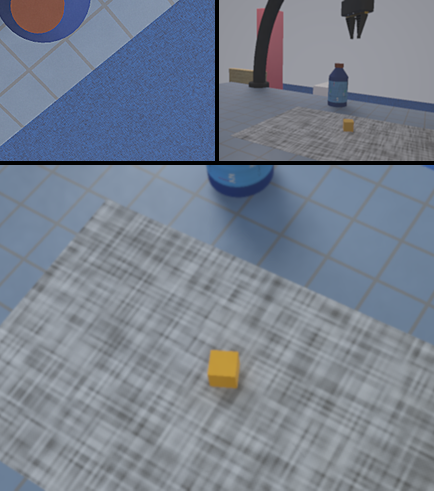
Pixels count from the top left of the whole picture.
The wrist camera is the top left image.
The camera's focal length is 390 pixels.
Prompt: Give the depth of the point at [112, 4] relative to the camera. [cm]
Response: About 35.3 centimeters.

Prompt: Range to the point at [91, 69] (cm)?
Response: About 37.4 centimeters.

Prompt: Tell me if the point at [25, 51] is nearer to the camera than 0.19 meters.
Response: Nope.

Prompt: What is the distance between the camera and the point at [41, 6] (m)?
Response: About 0.213 meters.

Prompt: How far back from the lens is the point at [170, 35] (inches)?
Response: About 49.7 inches.

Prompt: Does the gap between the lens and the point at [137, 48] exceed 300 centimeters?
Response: Nope.

